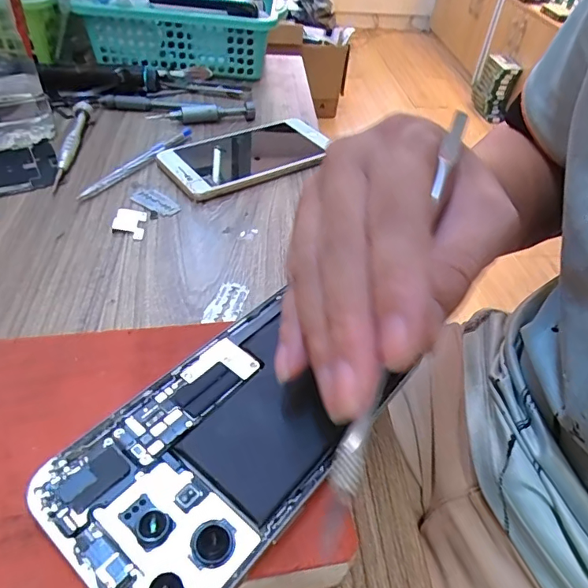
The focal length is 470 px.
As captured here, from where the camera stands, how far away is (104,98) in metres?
0.482

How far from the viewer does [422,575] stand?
19.7cm

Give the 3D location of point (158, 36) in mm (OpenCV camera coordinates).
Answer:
(-147, -279, 513)

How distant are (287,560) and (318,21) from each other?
2.219 metres

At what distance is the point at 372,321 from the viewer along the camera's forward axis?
142 millimetres

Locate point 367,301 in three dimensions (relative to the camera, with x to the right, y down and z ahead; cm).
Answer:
(2.3, 0.2, 14.7)

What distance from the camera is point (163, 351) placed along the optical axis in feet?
0.714

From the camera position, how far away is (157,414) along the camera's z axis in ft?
0.615

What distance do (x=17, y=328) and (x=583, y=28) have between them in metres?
0.390

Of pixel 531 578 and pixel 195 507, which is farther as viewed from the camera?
pixel 531 578

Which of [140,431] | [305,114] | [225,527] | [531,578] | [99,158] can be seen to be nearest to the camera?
[225,527]

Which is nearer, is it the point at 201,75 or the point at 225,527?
the point at 225,527

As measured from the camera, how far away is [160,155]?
1.344ft

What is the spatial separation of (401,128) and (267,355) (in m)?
0.110

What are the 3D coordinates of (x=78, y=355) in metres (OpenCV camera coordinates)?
(-0.096, 0.028, 0.211)

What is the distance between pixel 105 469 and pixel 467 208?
0.164 m

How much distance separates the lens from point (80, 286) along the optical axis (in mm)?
299

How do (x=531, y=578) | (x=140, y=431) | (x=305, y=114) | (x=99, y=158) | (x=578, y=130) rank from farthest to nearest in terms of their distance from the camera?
(x=305, y=114)
(x=99, y=158)
(x=531, y=578)
(x=578, y=130)
(x=140, y=431)

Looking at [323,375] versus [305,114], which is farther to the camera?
[305,114]

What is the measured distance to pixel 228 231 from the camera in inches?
13.82

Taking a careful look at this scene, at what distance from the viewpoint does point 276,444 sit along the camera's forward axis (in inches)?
7.20

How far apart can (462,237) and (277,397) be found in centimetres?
9.6
